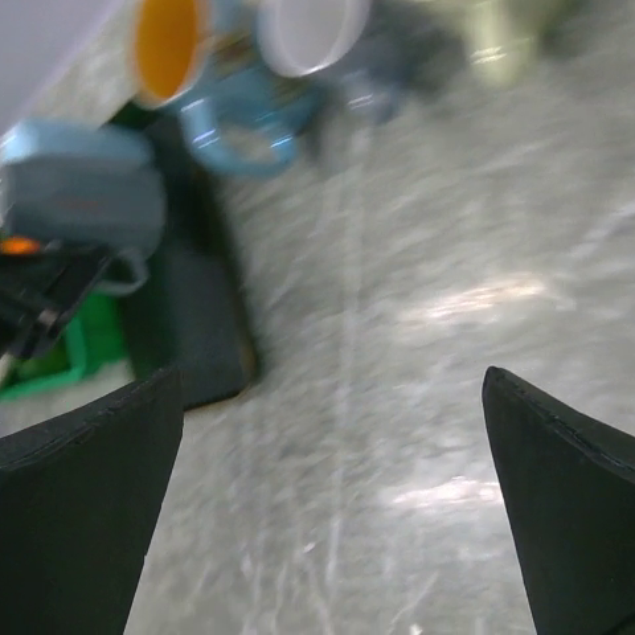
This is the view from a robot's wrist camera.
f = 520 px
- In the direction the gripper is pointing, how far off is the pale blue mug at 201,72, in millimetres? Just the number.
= 233
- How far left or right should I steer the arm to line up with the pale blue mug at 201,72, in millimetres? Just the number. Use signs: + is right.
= -88
